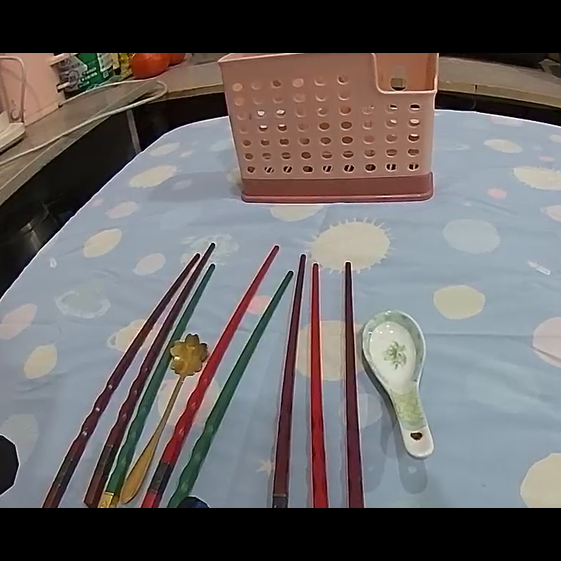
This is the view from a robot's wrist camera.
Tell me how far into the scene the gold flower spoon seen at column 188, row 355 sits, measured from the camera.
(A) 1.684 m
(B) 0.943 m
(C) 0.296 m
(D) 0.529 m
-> (C) 0.296 m
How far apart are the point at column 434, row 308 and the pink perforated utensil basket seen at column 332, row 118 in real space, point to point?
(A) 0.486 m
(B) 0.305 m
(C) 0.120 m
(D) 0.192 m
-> (D) 0.192 m
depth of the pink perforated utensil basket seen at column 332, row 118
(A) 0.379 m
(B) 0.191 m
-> (A) 0.379 m
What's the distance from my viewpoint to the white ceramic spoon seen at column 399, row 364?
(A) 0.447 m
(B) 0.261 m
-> (B) 0.261 m
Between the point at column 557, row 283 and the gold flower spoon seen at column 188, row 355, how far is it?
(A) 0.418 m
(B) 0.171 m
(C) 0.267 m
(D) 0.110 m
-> (C) 0.267 m
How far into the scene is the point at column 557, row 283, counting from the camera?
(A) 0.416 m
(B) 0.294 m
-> (B) 0.294 m
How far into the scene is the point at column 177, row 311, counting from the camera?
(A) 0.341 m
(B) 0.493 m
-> (A) 0.341 m
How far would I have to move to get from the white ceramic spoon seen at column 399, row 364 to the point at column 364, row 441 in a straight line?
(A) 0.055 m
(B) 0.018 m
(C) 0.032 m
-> (A) 0.055 m
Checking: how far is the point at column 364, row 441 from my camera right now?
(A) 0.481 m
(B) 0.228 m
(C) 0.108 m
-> (B) 0.228 m
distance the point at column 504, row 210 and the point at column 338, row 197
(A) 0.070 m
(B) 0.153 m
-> (B) 0.153 m
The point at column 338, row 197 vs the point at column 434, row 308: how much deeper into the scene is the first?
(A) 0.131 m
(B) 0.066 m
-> (A) 0.131 m
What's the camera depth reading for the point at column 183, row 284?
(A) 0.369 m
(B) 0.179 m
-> (A) 0.369 m
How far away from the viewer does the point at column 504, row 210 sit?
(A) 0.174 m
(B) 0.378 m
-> (B) 0.378 m
